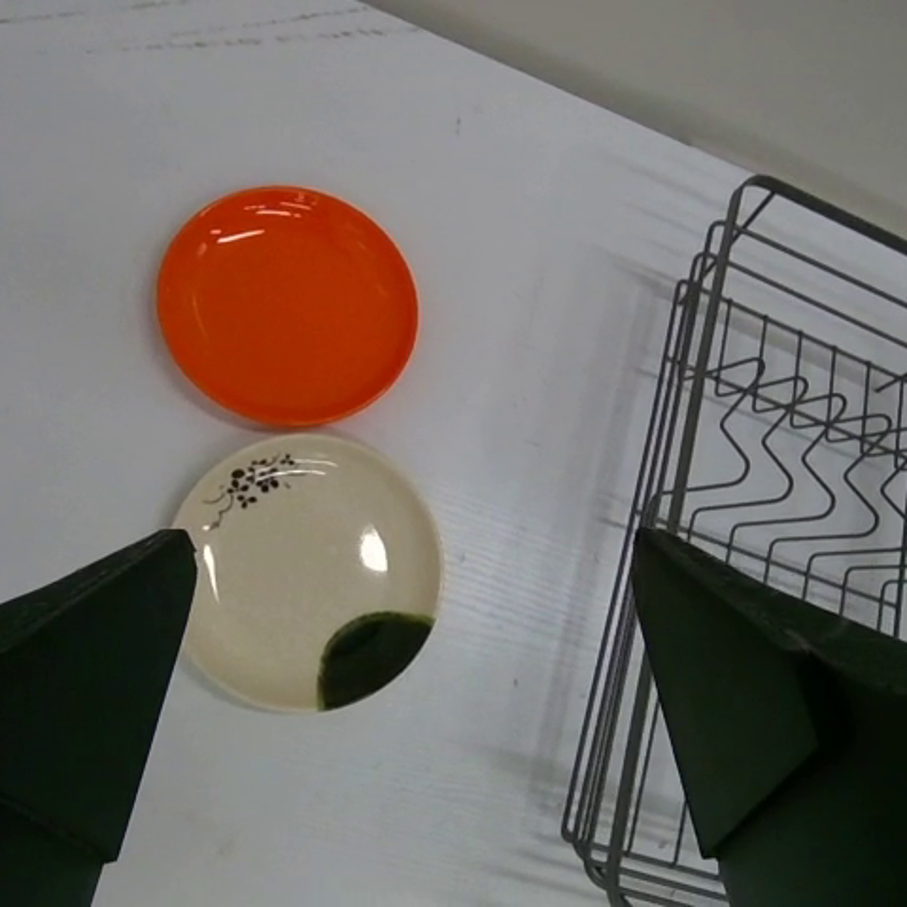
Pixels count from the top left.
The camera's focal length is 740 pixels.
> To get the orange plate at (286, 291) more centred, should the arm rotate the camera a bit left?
yes
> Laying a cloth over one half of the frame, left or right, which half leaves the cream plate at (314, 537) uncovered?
right
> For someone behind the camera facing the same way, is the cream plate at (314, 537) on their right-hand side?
no
